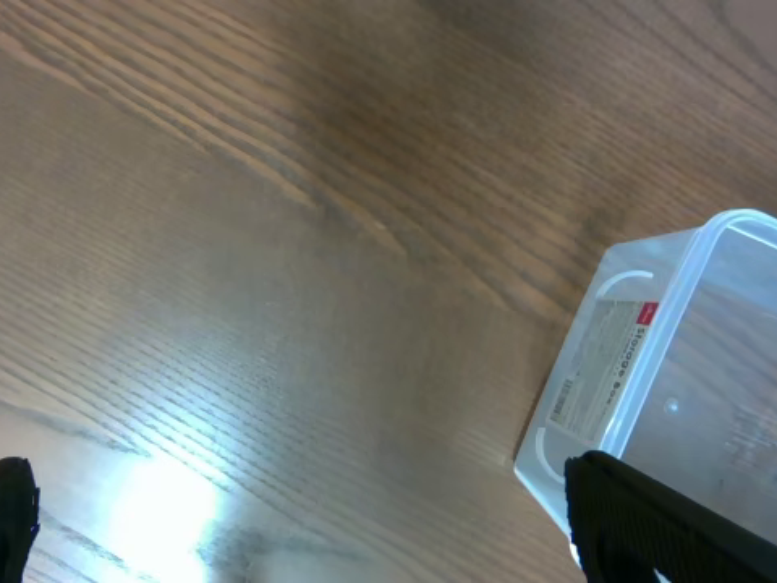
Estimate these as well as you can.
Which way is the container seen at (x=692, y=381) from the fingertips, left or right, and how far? It comes to 0.246 metres right.
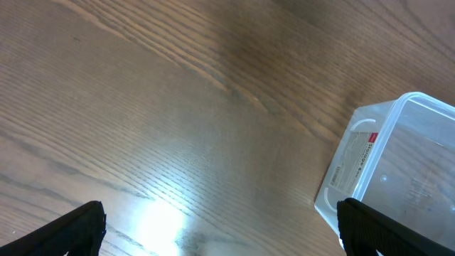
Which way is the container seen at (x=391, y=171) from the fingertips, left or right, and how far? It comes to 0.243 metres right.
